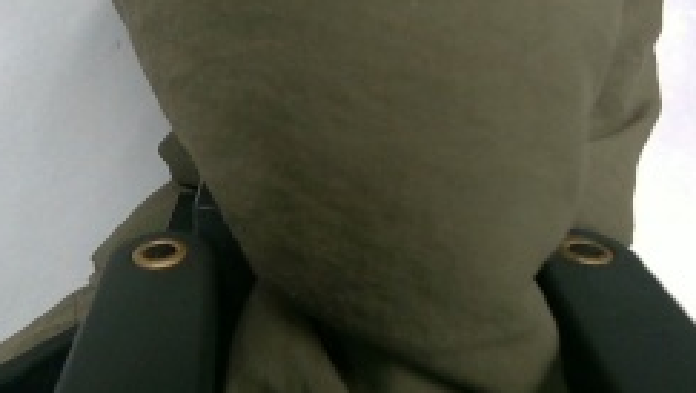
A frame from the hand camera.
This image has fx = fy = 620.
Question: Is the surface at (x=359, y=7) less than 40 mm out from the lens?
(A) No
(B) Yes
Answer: (A) No

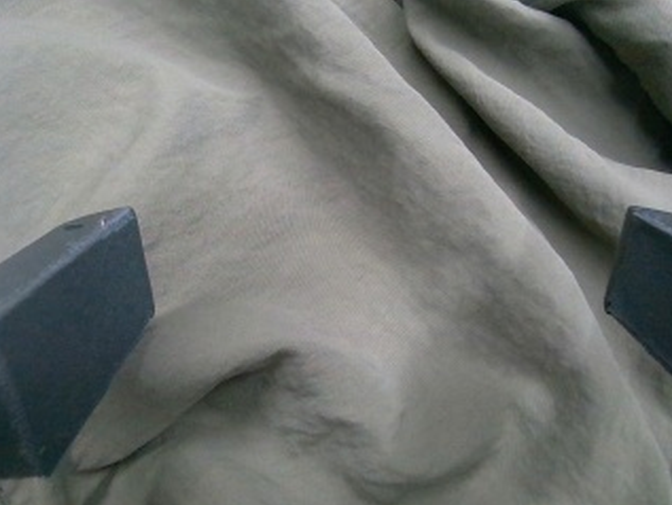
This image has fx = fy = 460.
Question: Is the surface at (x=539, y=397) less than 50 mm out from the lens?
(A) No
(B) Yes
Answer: (A) No

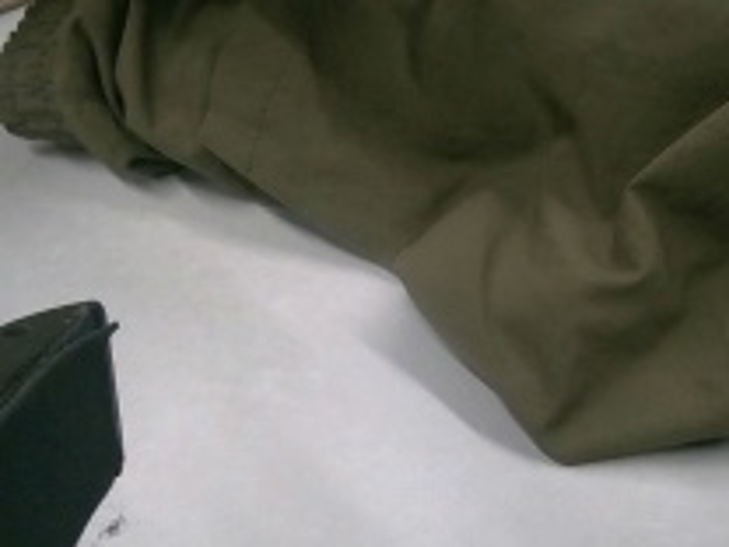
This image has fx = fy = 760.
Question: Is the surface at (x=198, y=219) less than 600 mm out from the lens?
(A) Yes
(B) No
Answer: (A) Yes

